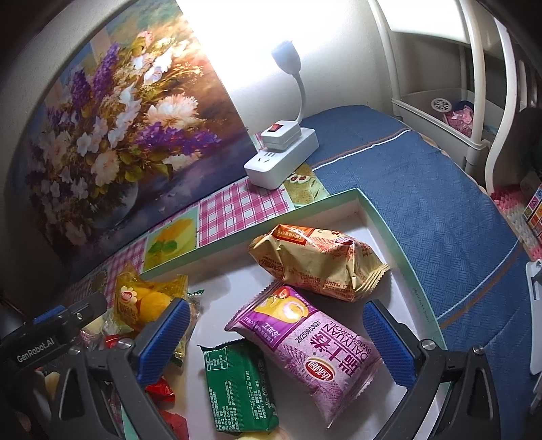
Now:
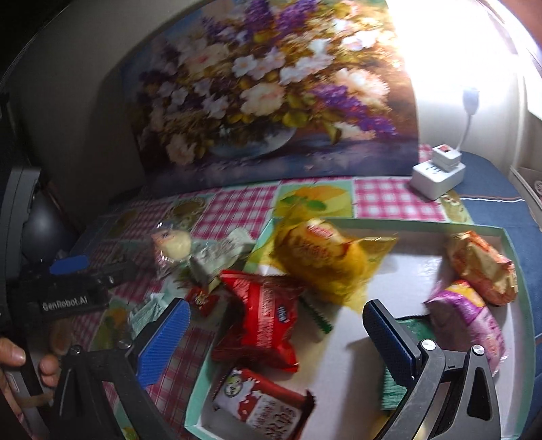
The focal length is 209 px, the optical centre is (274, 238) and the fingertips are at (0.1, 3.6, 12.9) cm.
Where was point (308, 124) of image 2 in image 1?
[144, 173]
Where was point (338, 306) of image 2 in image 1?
[187, 340]
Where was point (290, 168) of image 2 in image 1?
[150, 216]
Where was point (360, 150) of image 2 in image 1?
[195, 173]
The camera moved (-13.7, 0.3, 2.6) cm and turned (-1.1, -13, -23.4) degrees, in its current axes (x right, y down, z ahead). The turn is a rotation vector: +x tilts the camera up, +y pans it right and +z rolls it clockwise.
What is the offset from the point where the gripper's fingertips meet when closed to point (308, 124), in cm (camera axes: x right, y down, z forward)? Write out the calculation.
Same point in image 1: (144, 173)
Lens distortion: too large to triangulate
Estimated depth ≈ 28.4 cm
Right of the camera ≈ 5.2 cm
Down from the camera ≈ -17.6 cm
Offset = (right, down, depth) − fingertips = (5.2, -17.6, 28.4) − (0.1, 3.6, 12.9) = (5.1, -21.2, 15.5) cm
Would the fingertips close on that exact spot? no
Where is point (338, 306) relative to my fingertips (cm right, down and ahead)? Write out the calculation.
Same point in image 1: (187, 340)
Lens distortion: too large to triangulate
Estimated depth ≈ 17.4 cm
Right of the camera ≈ 5.7 cm
Down from the camera ≈ 6.1 cm
Offset = (right, down, depth) − fingertips = (5.7, 6.1, 17.4) − (0.1, 3.6, 12.9) = (5.6, 2.5, 4.5) cm
Would the fingertips close on that exact spot? no
